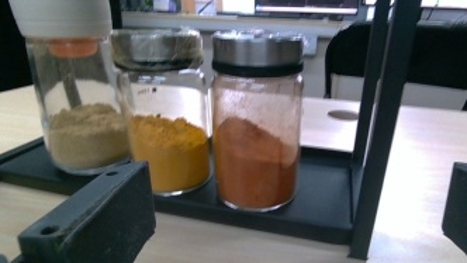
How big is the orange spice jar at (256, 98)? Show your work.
Physical span ≈ 13.9 cm
Opposite edges: (253, 211), (259, 31)
Span in the image = √((259 − 253)² + (211 − 31)²) = 180 px
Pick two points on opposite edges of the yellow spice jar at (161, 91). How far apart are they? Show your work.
Physical span ≈ 13.6 cm
Opposite edges: (154, 29), (175, 194)
Span in the image = √((175 − 154)² + (194 − 29)²) = 166 px
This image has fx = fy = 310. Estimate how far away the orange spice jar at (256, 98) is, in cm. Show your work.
Depth = focal length × physical span ÷ span in the image = 310 × 13.9 ÷ 180 = 23.9 cm
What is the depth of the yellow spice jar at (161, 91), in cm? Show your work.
Depth = focal length × physical span ÷ span in the image = 310 × 13.6 ÷ 166 = 25.4 cm
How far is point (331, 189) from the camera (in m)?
0.31
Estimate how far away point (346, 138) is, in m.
0.45
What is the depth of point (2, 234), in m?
0.23
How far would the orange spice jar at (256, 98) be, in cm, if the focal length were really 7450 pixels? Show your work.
Depth = focal length × physical span ÷ span in the image = 7450 × 13.9 ÷ 180 = 575.3 cm
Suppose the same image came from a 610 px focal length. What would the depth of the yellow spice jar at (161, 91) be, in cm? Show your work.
Depth = focal length × physical span ÷ span in the image = 610 × 13.6 ÷ 166 = 50.0 cm
